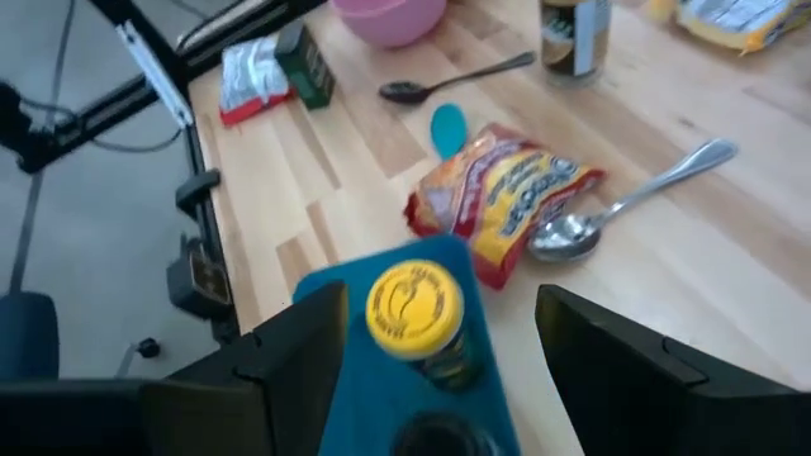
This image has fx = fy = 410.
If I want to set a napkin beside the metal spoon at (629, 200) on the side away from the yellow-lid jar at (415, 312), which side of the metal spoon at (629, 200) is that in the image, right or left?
right

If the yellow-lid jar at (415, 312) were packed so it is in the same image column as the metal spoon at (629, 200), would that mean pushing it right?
yes

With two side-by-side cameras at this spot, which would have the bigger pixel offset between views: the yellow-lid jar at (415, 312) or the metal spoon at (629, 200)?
the yellow-lid jar

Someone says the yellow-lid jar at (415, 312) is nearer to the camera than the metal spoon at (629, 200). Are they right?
yes

